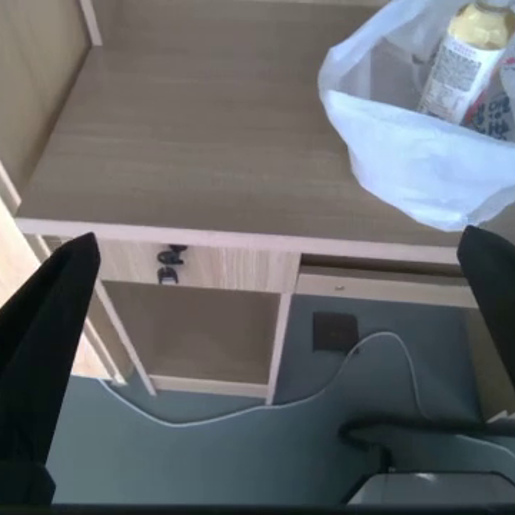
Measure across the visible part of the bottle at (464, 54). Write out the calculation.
Physical size ≈ 6.0 cm
Edges: (441, 43), (492, 69)
Size in pixels = sqrt((492 - 441)^2 + (69 - 43)^2) = 57 px
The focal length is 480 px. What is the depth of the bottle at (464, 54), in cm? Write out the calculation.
Depth = focal length * physical size / size in pixels = 480 * 6.0 / 57 = 50.5 cm
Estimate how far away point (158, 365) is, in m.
1.051
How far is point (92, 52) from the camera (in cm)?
68.6
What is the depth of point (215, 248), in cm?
55.4
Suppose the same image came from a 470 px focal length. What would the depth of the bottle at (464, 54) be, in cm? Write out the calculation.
Depth = focal length * physical size / size in pixels = 470 * 6.0 / 57 = 49.5 cm
